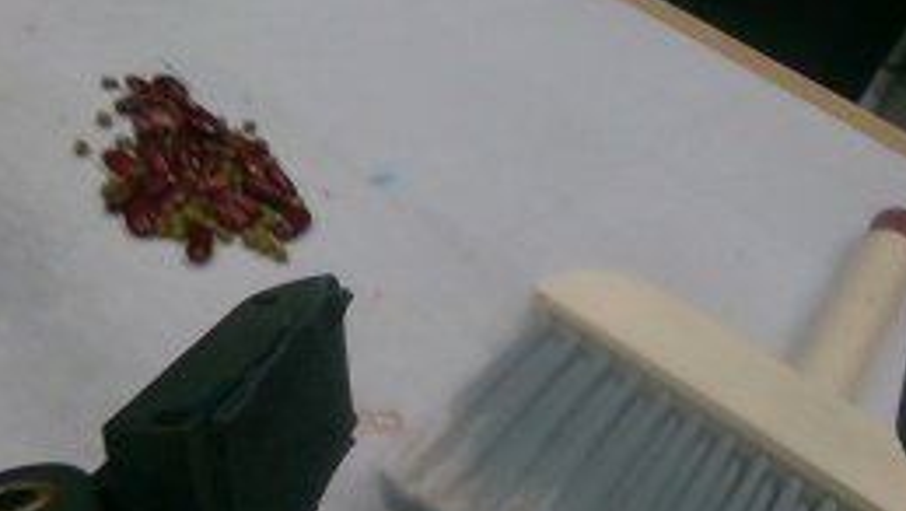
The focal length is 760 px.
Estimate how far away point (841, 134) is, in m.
0.42
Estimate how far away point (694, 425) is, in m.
0.20
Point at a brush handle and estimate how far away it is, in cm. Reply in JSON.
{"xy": [869, 288], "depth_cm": 28.3}
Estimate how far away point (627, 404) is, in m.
0.20
